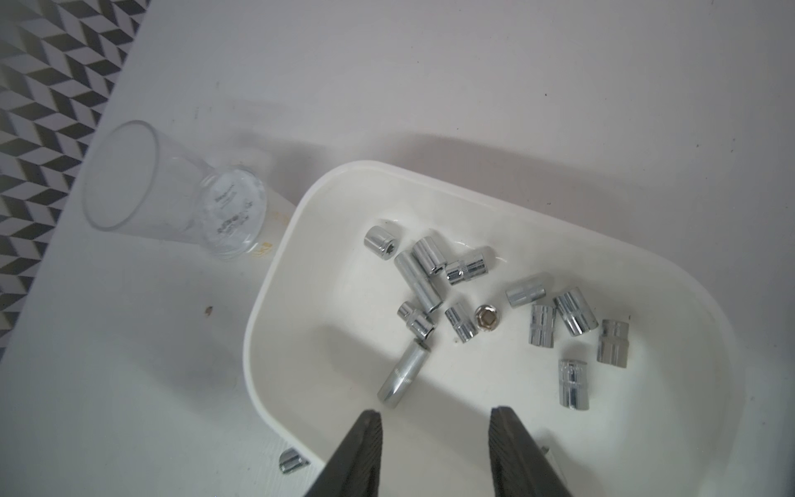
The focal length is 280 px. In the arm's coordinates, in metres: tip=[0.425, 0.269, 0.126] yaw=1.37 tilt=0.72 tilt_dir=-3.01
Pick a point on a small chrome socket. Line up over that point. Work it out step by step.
Small chrome socket: at (415, 318)
Where the gripper would land: (460, 367)
Gap right in the image: about -0.032 m
Gap up in the image: about 0.031 m
Image right, in the arm's axes = (cos(yaw), sin(yaw)) = (cos(1.37), sin(1.37)) = (0.199, 0.980)
Image up, in the arm's axes = (-sin(yaw), cos(yaw)) = (-0.980, 0.199)
Move = gap right * image right + gap up * image up = -0.032 * (0.199, 0.980) + 0.031 * (-0.980, 0.199) = (-0.037, -0.025) m
New position = tip + move = (0.425, 0.269) + (-0.037, -0.025) = (0.388, 0.244) m
Length of the move = sqrt((-0.037)^2 + (-0.025)^2) = 0.045 m
Lined up before the move (within 0.02 m)? 0.045 >= 0.02, so no
